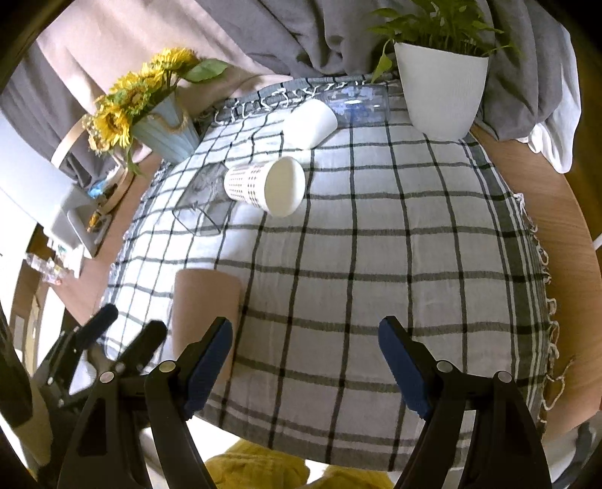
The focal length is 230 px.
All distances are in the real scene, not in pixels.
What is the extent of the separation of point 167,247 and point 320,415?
0.31m

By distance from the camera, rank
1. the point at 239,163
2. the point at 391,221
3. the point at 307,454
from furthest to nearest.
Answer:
1. the point at 239,163
2. the point at 391,221
3. the point at 307,454

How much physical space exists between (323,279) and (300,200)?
11.2 centimetres

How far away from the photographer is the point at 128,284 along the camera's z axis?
0.32 meters

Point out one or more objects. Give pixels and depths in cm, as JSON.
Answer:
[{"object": "checked tablecloth", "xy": [376, 263], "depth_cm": 22.8}]

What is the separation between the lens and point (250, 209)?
0.31 metres

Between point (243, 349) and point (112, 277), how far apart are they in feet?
1.17

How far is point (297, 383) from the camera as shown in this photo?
0.644ft

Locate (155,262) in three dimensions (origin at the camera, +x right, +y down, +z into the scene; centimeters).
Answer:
(-23.4, 0.8, 31.4)

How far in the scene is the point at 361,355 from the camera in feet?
0.63

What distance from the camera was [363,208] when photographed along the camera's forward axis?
262 millimetres

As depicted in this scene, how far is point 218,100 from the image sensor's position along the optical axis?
0.46 m

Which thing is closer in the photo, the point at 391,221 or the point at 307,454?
the point at 307,454

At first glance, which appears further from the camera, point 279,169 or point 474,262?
point 279,169

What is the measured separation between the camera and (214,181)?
28.5 cm

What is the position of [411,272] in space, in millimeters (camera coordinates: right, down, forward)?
(107, 15, 213)

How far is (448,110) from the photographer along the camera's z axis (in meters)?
0.23

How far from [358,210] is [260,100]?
38.0 centimetres
